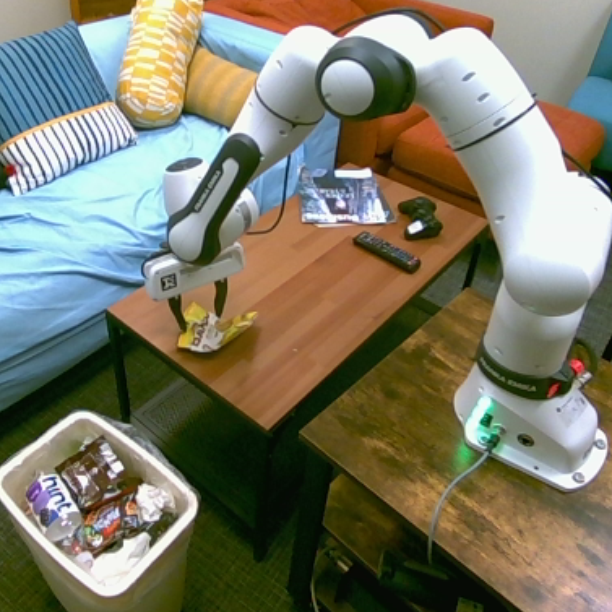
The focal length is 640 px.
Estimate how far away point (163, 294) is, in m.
1.200
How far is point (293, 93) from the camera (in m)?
0.883
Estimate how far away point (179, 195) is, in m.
1.112
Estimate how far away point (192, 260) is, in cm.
104.0
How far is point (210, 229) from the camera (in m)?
1.002
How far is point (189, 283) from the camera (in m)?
1.219
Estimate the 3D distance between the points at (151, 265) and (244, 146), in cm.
35.1
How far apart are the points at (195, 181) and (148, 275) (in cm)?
20.5
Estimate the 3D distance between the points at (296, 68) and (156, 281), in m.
0.495
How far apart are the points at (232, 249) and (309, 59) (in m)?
0.469
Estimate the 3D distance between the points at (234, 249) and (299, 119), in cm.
38.8
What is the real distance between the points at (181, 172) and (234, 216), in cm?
12.5
